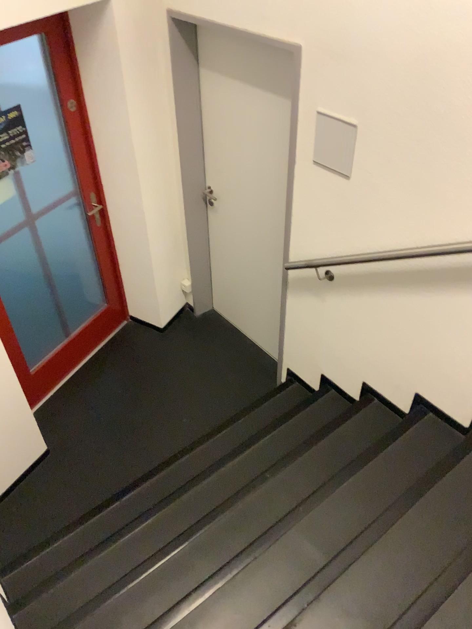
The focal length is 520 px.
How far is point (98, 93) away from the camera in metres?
2.81

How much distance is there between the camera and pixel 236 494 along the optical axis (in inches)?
90.4

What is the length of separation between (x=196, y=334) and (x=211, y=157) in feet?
4.20

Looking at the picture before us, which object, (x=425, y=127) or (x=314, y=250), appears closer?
(x=425, y=127)

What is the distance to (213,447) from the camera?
277 cm

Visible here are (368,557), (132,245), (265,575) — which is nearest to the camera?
(368,557)

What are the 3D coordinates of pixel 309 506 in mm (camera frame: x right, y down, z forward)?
(289, 768, 2018)

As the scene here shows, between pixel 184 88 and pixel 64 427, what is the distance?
210 cm

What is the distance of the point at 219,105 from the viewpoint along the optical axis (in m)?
2.87

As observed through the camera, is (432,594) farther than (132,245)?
No

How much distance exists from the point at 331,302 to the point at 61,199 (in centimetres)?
168

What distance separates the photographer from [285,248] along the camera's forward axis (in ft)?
9.00

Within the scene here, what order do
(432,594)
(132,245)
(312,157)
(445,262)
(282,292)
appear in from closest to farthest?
1. (432,594)
2. (445,262)
3. (312,157)
4. (282,292)
5. (132,245)

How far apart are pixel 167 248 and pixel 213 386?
98cm

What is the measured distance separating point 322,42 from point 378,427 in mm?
1688

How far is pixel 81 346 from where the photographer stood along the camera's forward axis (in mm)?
3559

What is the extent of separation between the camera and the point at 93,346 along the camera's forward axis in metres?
3.65

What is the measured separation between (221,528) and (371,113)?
1729 millimetres

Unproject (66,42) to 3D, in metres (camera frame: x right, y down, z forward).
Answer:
(-0.85, -1.34, 2.63)

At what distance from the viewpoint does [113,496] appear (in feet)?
8.84

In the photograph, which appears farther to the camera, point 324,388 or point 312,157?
point 324,388

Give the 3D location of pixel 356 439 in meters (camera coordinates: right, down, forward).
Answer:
(0.57, 0.62, 2.43)

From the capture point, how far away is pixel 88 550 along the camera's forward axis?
7.61 ft
